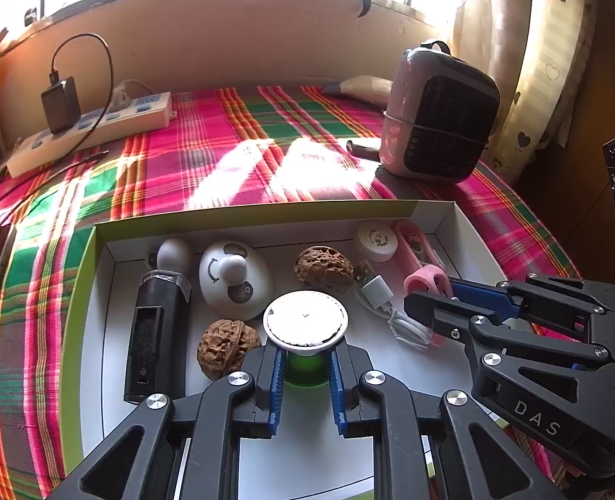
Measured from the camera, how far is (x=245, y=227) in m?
0.149

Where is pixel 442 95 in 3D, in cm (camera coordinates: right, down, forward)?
(11.3, -13.0, 17.8)

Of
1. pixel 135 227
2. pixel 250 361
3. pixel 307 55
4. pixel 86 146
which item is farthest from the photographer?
pixel 307 55

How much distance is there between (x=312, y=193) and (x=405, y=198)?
87 mm

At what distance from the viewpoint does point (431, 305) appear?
0.414ft

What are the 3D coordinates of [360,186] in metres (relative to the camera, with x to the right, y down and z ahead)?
(0.047, -0.056, 0.230)

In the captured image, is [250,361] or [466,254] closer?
[250,361]

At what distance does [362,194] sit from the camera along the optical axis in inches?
8.73

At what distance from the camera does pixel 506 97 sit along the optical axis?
0.303m

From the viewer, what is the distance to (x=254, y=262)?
138mm

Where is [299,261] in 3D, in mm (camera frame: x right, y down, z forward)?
(-4, 6, 139)

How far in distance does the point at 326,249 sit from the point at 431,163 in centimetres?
16.2

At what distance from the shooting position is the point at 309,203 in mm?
149

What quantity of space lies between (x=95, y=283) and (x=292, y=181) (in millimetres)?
164

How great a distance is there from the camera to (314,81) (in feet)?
1.433

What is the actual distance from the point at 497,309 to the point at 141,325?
17.7cm

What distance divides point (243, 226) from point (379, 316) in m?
0.093

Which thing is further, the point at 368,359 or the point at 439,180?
the point at 439,180

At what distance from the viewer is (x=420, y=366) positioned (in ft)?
0.430

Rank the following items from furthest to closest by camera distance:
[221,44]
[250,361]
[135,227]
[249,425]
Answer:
1. [221,44]
2. [135,227]
3. [250,361]
4. [249,425]

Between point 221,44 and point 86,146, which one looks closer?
point 86,146

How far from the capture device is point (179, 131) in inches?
10.07
